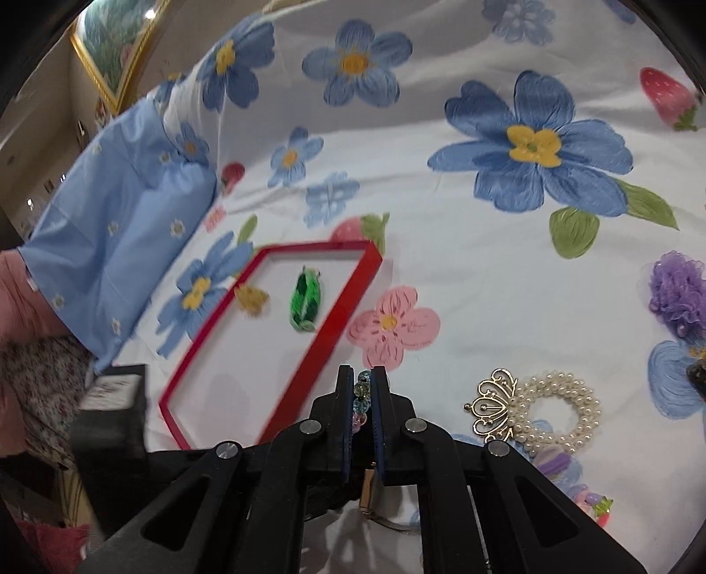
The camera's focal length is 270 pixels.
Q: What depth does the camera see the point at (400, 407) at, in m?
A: 0.091 m
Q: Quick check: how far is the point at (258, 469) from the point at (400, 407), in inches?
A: 2.1 in
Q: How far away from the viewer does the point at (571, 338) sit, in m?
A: 0.147 m
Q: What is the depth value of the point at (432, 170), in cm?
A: 31.5 cm
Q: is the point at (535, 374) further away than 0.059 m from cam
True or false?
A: True
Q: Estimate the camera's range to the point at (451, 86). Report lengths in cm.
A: 28.4 cm
